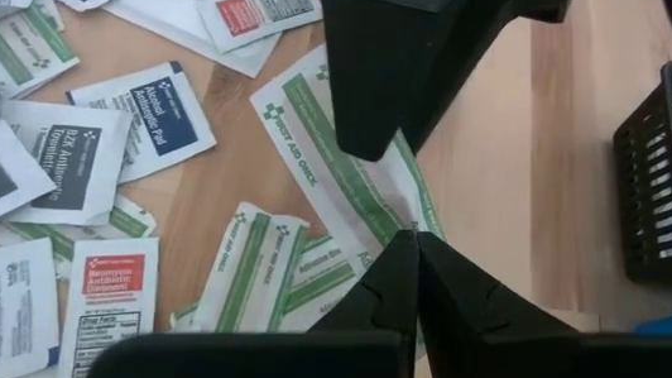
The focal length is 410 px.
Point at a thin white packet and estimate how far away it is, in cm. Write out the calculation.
Location: (75, 137)
Opposite edges: (59, 223), (66, 105)
Apparent span = sqrt((66 - 59)**2 + (223 - 105)**2) = 118 px
True span ~ 5.3 cm
Distance from the camera = focal length * true span / apparent span = 410 * 5.3 / 118 = 18.4 cm
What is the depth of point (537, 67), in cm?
24.9
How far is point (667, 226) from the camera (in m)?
0.183
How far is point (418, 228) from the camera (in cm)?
11.0
